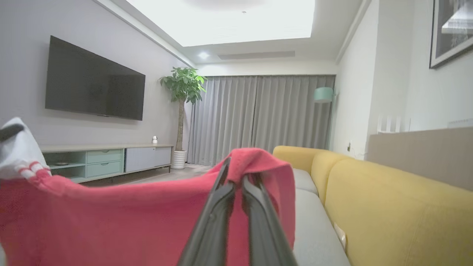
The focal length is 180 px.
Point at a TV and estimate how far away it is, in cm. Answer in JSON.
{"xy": [94, 81], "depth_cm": 208.6}
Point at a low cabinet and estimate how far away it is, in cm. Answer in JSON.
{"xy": [107, 159], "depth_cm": 210.9}
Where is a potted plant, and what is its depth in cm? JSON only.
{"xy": [183, 85], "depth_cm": 331.7}
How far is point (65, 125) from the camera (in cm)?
191.6
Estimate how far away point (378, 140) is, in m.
1.391
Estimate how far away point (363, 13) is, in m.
1.963
